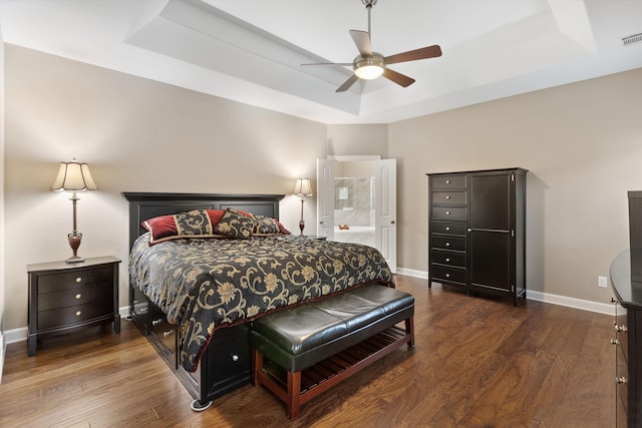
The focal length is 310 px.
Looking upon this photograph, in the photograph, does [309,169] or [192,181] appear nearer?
[192,181]

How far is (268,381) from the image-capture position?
2.00 metres

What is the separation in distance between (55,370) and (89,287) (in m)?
0.70

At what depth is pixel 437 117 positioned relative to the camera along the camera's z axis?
490 centimetres

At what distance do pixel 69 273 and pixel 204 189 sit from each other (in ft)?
5.63

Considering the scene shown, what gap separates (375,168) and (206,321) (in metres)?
4.32

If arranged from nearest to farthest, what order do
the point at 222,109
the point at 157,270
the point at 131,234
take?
1. the point at 157,270
2. the point at 131,234
3. the point at 222,109

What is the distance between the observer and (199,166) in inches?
156

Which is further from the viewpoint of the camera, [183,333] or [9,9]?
[9,9]

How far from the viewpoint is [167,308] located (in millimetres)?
2068

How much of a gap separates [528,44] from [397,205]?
285 cm

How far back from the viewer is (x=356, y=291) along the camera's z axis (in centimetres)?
262

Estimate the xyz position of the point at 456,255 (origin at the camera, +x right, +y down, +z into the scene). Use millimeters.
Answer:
(1860, 563, 4215)

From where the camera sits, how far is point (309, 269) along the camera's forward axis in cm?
235

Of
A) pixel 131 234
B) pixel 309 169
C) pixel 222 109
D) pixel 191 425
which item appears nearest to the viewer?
pixel 191 425

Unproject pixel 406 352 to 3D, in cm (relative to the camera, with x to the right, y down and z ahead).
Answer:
(72, 116, 258)

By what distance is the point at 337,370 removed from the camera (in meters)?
2.06

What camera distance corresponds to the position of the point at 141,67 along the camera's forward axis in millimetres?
3248

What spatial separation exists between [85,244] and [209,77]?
2.21 metres

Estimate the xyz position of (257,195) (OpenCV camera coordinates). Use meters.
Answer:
(-0.91, -0.26, 4.38)

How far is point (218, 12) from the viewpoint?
3.01m

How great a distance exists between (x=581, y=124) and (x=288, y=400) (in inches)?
169

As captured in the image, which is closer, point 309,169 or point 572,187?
point 572,187
